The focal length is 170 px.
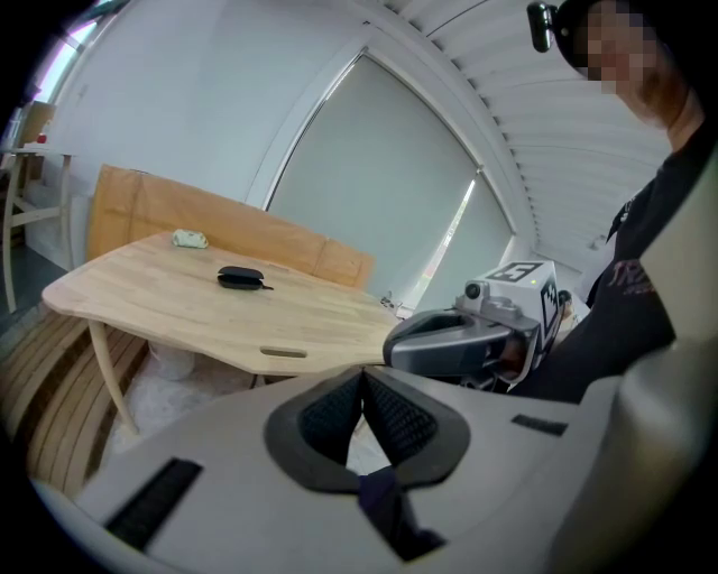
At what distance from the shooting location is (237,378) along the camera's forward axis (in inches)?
12.45

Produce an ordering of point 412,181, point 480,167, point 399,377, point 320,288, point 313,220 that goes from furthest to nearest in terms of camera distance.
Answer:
point 480,167
point 412,181
point 313,220
point 320,288
point 399,377

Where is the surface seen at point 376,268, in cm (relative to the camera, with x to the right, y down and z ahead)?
(16.4, -16.7, 154.5)

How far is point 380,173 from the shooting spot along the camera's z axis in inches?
47.34

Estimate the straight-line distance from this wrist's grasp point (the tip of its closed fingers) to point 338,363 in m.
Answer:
0.373

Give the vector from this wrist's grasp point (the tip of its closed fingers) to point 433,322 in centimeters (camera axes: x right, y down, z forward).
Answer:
(7.5, -1.4, 6.5)

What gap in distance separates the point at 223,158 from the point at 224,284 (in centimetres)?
74.8

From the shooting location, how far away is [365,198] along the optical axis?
1.244m

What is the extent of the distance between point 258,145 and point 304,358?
1075 millimetres

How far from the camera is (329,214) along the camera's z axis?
46.69 inches

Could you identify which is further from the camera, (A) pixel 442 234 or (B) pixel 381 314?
(A) pixel 442 234

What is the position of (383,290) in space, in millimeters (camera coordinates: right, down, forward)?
(247, 44, 1686)

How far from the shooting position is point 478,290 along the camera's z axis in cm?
15.6

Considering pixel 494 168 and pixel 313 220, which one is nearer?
pixel 313 220

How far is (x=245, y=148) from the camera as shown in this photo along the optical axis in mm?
657

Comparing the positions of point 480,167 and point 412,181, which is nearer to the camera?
point 412,181

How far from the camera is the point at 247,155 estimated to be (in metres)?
0.678

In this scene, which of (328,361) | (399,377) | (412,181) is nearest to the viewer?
(399,377)

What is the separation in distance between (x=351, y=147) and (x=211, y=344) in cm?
139.9

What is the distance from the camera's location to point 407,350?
0.389ft

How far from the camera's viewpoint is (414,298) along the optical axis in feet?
6.355

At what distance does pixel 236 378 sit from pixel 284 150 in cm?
107.4

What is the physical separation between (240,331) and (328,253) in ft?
2.608

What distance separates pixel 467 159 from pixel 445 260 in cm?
124.0

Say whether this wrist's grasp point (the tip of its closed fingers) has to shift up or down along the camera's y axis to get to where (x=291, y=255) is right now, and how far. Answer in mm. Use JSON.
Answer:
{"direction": "up", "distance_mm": 244}

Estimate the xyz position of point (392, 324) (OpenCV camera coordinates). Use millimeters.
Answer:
(183, 208, 900)

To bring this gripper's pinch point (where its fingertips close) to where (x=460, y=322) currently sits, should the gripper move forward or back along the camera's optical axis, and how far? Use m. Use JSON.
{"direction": "forward", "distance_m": 0.050}
